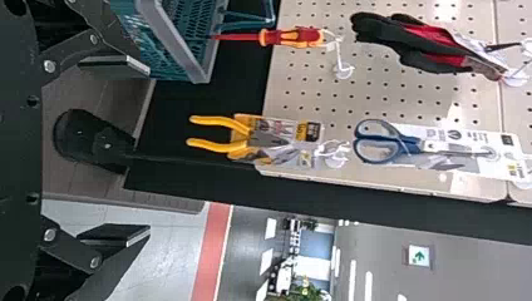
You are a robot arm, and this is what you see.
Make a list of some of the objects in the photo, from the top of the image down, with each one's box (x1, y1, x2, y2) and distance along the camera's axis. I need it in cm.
- teal plastic basket: [109, 0, 216, 82], 57.3 cm
- black red glove: [350, 13, 477, 74], 36.2 cm
- red screwdriver: [211, 26, 324, 49], 42.4 cm
- white pegboard hook: [322, 30, 355, 79], 49.5 cm
- yellow pliers: [186, 115, 290, 158], 39.5 cm
- blue scissors: [353, 119, 496, 164], 37.3 cm
- white pegboard hook: [314, 139, 351, 169], 38.1 cm
- green exit sign: [408, 245, 430, 268], 366.8 cm

